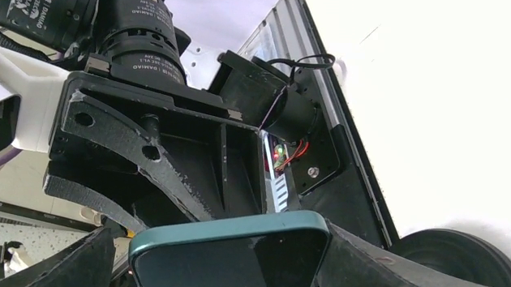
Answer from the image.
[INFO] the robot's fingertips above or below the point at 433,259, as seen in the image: above
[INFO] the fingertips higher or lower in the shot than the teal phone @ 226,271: higher
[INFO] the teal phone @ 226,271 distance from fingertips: 24 millimeters
